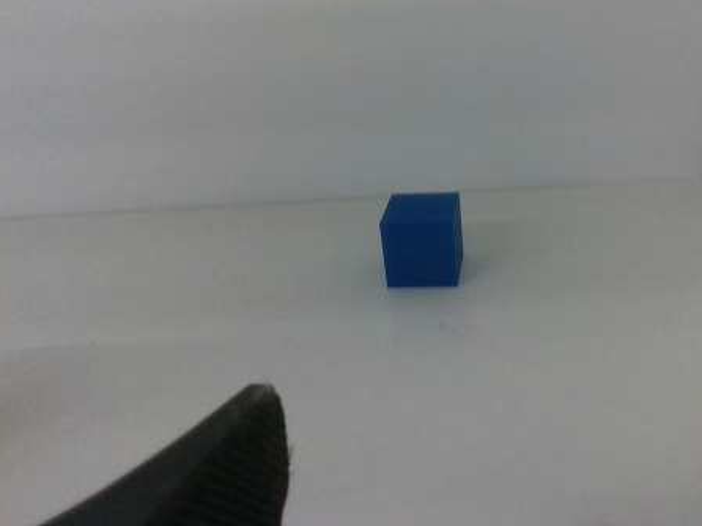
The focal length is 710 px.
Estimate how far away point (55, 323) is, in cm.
48.9
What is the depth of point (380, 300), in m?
0.490
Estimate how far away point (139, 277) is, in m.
0.545
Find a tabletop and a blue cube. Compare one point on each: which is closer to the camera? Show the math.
Tabletop: at (591, 353), depth ~ 41.4 cm
Blue cube: at (421, 240), depth ~ 47.6 cm
Comparison: 41.4 < 47.6
Closer: tabletop
